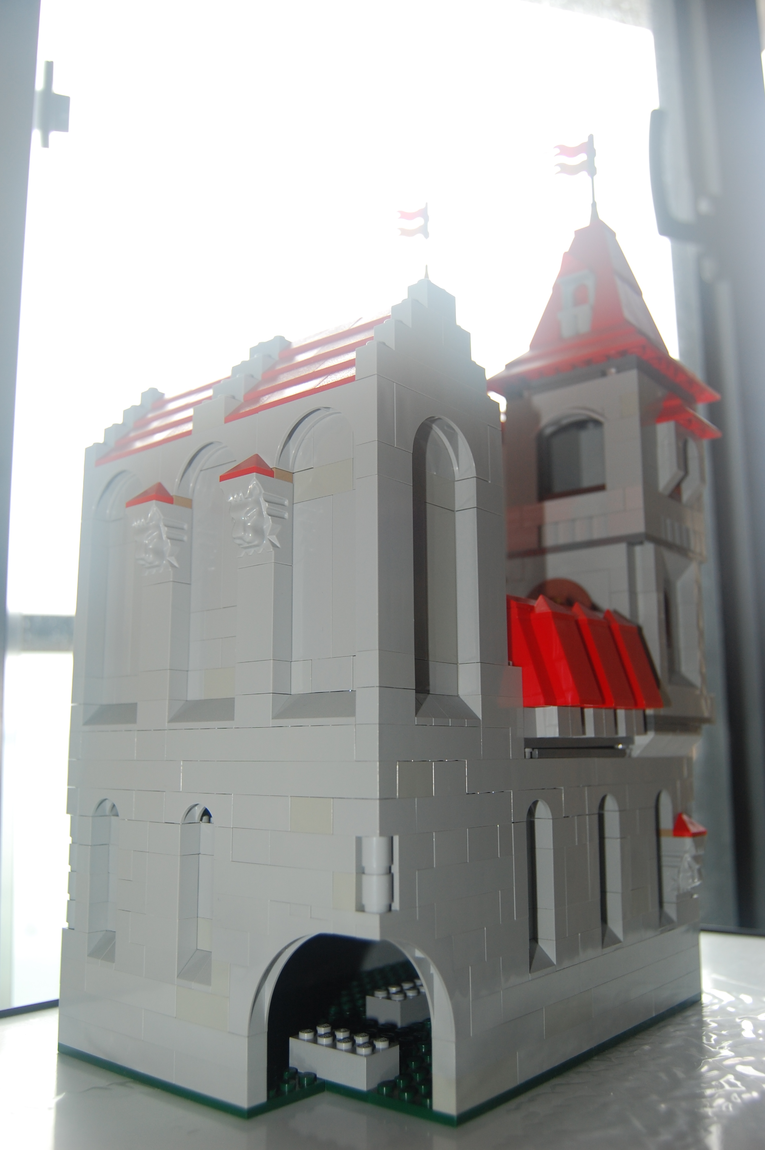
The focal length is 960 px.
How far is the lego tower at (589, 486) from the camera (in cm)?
42.7
